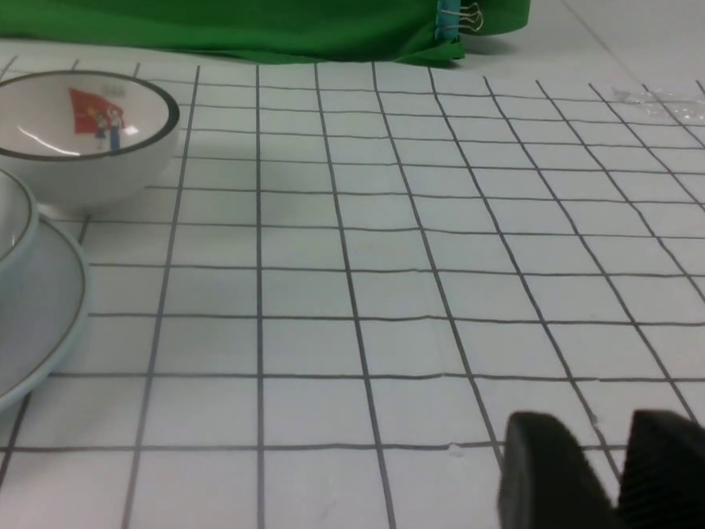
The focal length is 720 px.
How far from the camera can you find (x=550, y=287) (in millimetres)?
410

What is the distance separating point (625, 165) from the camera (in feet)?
1.787

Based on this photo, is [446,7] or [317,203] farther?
[446,7]

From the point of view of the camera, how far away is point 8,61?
0.590 m

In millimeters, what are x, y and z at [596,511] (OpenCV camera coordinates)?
(30, 30, 88)

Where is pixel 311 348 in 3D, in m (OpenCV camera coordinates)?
(-0.020, 0.041, 0.347)

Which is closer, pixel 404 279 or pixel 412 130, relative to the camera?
pixel 404 279

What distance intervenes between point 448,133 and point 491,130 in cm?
3.7

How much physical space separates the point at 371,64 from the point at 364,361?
39.1 centimetres

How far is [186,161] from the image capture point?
1.585 ft

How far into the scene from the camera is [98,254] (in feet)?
1.276

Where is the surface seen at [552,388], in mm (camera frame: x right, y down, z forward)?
(95, 59, 344)

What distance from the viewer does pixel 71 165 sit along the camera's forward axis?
1.183ft

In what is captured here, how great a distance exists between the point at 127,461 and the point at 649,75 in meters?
0.623

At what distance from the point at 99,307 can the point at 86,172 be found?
0.230 feet

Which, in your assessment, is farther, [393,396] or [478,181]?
[478,181]

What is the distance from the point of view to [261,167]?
487 mm

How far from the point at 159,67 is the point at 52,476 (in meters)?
0.418

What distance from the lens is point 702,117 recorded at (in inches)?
25.07

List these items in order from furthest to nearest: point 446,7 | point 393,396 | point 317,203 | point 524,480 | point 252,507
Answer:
point 446,7 → point 317,203 → point 393,396 → point 252,507 → point 524,480

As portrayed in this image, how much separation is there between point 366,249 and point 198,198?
0.111 m

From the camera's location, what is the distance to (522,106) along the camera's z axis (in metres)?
0.617

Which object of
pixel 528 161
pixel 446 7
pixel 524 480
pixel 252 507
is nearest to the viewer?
pixel 524 480
